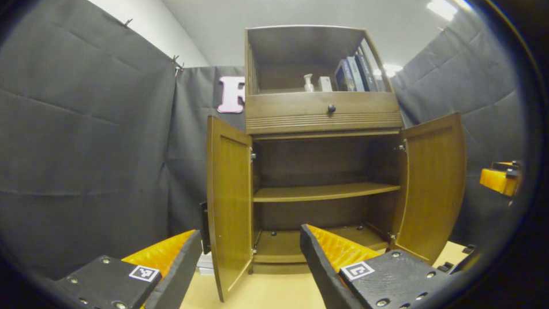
How far off is the spot at pixel [190, 26] from whoever took this picture? (Unit: meters) Roughly is fine. Answer in JSON.
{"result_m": 1.78}
Estimate the distance from the camera to the spot at pixel [279, 237]. (Unit: meters) Roughly is fine. Answer in JSON.
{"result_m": 0.82}
Report the depth value at the inner shelf at [324, 193]. (Unit: meters) Roughly is fine. Answer in JSON.
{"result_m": 0.67}
